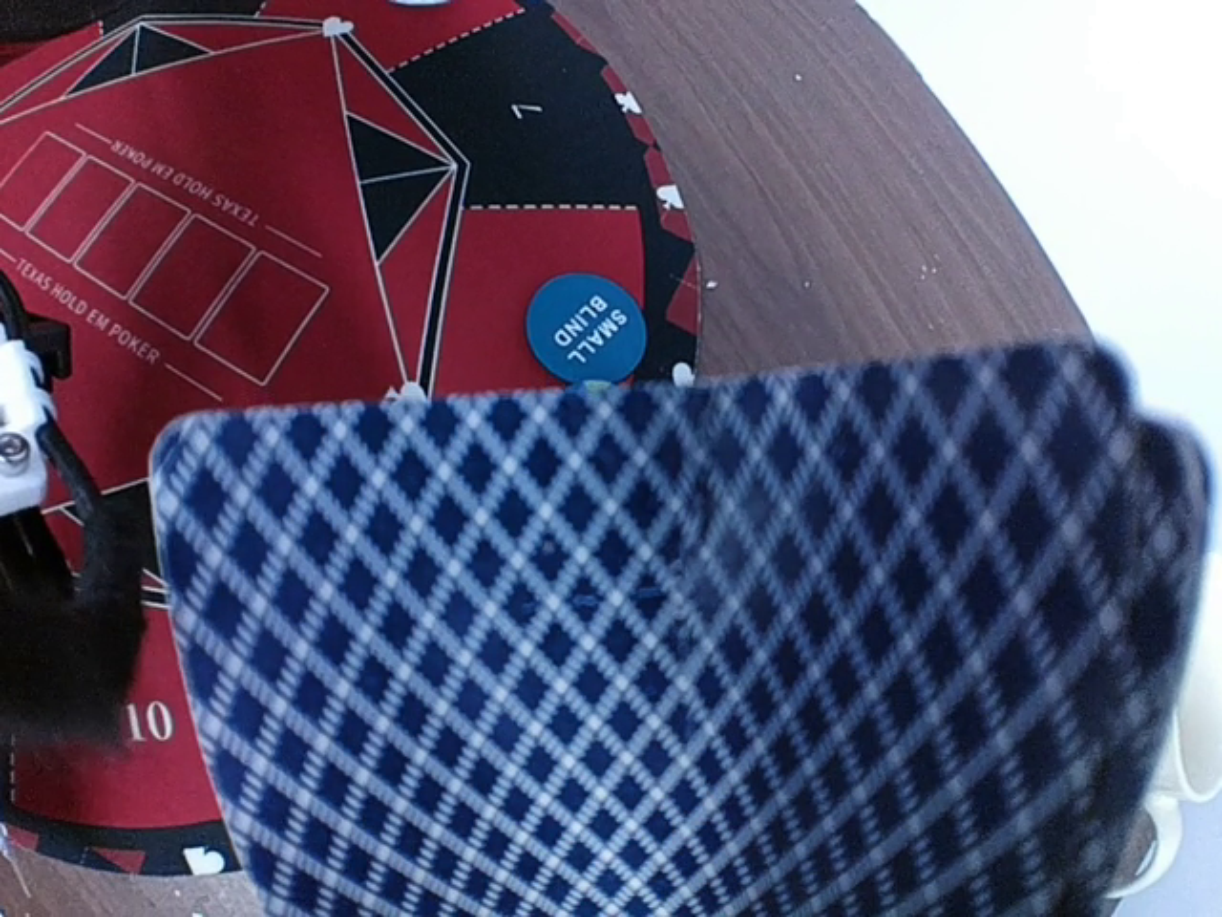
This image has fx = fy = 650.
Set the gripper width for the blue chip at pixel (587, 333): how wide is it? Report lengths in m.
0.048 meters.

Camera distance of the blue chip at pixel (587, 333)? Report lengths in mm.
252 millimeters.

